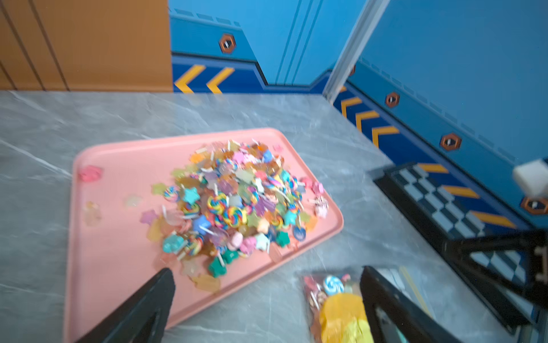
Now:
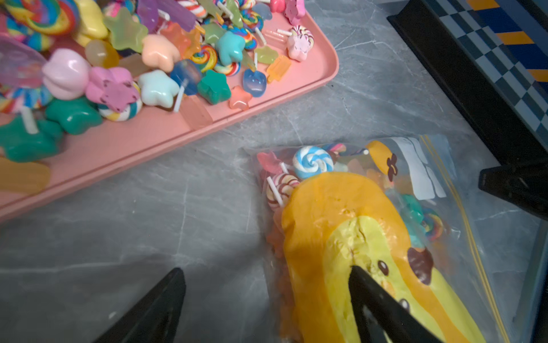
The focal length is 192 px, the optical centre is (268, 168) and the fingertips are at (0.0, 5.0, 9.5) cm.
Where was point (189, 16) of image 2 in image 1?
[273, 205]
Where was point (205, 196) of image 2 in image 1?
[279, 300]
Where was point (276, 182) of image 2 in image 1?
[315, 295]
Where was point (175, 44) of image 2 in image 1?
[268, 220]
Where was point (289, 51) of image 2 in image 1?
[316, 213]
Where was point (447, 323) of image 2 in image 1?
out of view
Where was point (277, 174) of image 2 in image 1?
[315, 290]
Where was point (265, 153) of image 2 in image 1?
[308, 277]
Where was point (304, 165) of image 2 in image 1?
[329, 287]
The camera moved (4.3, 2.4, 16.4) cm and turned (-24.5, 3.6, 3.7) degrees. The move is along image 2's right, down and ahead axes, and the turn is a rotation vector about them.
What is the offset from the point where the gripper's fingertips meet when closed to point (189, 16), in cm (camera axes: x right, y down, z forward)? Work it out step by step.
In image 1: (273, 205)
Lens distortion: small, but non-square pixels can throw off triangulation
Depth by eye ~ 13.5 cm
Right of the camera ~ -5.6 cm
Down from the camera ~ -10.0 cm
From the fingertips = (right, down, depth) - fingertips = (-5.6, -10.0, 13.5) - (0.0, 5.0, 9.5) = (-5.6, -15.0, 4.0) cm
Between the fingers? no
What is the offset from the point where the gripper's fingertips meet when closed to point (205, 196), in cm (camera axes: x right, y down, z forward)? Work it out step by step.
In image 1: (279, 300)
Lens distortion: small
Corrected for the turn = (279, 300) rotated by (24.5, -3.6, -3.7) degrees = (271, 201)
Shift in x = 271 - 205 = 66 px
Pixels from centre = 271 - 268 = 3 px
Depth = (focal length * move right - pixels from centre * move ahead) / shift = (192 * 4.3 - 3 * 16.4) / 66 = (825.6 - 49.2) / 66 = 776.4 / 66 = 11.8 cm
Right of the camera = (x - centre x) * depth / focal length = (205 - 268) * 11.8 / 192 = -3.9 cm
Down from the camera = (y - centre y) * depth / focal length = (196 - 168) * 11.8 / 192 = 1.7 cm
From the fingertips = (right, down, depth) - fingertips = (-3.9, 1.7, 11.8) - (0.0, 5.0, 9.5) = (-3.9, -3.3, 2.3) cm
Between the fingers? no
